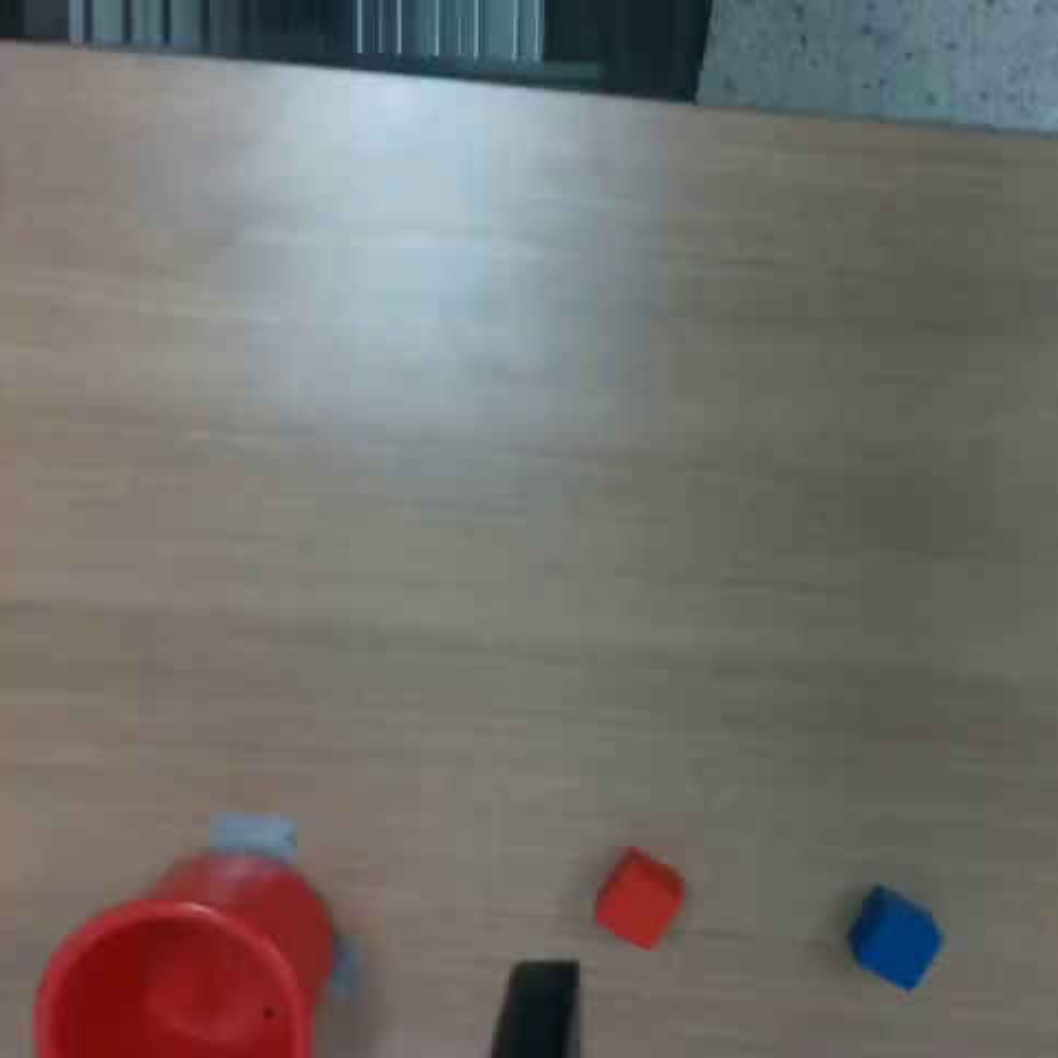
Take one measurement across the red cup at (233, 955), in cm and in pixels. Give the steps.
Actual size ≈ 10.3 cm
Edge pixels: (56, 955), (336, 955)
Apparent size = 336 − 56 = 280 px
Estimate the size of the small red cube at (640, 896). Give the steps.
Actual size ≈ 3.2 cm
Edge pixels: (619, 936), (659, 862)
Apparent size = √((659 − 619)² + (936 − 862)²) = 84 px
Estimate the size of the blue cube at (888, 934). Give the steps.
Actual size ≈ 3.2 cm
Edge pixels: (858, 917), (931, 958)
Apparent size = √((931 − 858)² + (958 − 917)²) = 84 px
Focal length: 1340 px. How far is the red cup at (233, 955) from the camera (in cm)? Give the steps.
Distance = focal length × actual size / apparent size = 1340 × 10.3 / 280 = 49.3 cm
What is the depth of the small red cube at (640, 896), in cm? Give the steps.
Distance = focal length × actual size / apparent size = 1340 × 3.2 / 84 = 51.0 cm
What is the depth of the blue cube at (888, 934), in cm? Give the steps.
Distance = focal length × actual size / apparent size = 1340 × 3.2 / 84 = 51.0 cm
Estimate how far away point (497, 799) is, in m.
0.54
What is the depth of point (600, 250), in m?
0.52
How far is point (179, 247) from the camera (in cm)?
51.3
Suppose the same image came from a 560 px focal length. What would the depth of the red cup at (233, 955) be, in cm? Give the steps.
Distance = focal length × actual size / apparent size = 560 × 10.3 / 280 = 20.6 cm
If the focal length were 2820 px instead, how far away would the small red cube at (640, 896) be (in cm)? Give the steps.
Distance = focal length × actual size / apparent size = 2820 × 3.2 / 84 = 107.4 cm
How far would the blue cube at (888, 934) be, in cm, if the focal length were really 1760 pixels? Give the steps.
Distance = focal length × actual size / apparent size = 1760 × 3.2 / 84 = 67.0 cm
